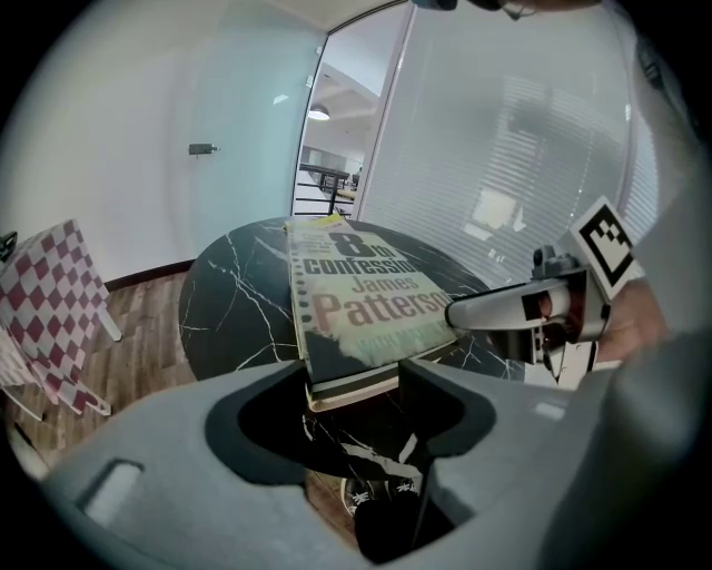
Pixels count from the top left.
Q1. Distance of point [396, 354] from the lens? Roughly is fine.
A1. The camera is 11 cm from point [396, 354].

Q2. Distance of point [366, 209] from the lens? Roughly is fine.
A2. The camera is 88 cm from point [366, 209].

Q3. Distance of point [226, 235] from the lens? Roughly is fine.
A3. The camera is 35 cm from point [226, 235].

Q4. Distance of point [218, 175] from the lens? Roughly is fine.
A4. The camera is 97 cm from point [218, 175].

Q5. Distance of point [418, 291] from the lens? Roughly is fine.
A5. The camera is 15 cm from point [418, 291].

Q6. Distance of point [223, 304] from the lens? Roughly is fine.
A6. The camera is 19 cm from point [223, 304].

